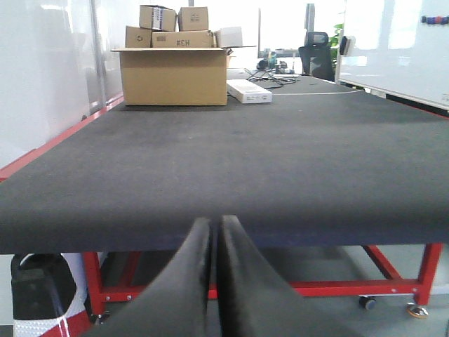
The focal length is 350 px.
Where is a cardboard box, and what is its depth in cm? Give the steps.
Position in the image: (159, 76)
Endpoints: (121, 76), (226, 76)
Size in the image = 226 - 121 = 105 px
Actual size ≈ 44.6 cm
Distance = focal length · actual size / size in the image = 350 · 44.6 / 105 = 148.7 cm
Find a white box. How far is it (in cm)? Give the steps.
Position in the image: (228, 36)
Endpoints: (216, 38), (242, 36)
Size in the image = √((242 - 216)² + (38 - 36)²) = 26 px
Actual size ≈ 11.0 cm
Distance = focal length · actual size / size in the image = 350 · 11.0 / 26 = 148.1 cm
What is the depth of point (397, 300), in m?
1.409
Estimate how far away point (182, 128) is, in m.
1.134
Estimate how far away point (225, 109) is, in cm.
143.5
